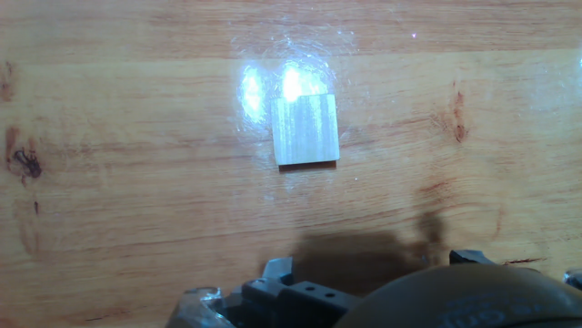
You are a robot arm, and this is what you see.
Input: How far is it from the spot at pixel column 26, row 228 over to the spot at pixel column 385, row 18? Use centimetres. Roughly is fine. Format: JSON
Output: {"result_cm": 43}
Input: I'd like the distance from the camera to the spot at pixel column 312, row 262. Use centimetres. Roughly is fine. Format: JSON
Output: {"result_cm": 43}
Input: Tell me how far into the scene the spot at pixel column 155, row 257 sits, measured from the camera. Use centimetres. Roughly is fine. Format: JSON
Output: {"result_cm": 43}
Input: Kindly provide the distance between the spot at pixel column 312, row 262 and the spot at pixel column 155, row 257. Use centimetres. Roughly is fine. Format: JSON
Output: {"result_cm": 16}
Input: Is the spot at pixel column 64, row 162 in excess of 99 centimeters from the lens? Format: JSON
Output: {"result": false}
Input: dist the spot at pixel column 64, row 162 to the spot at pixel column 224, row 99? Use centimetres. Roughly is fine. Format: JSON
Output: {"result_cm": 18}
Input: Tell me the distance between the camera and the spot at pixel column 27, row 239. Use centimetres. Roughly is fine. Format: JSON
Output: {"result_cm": 43}
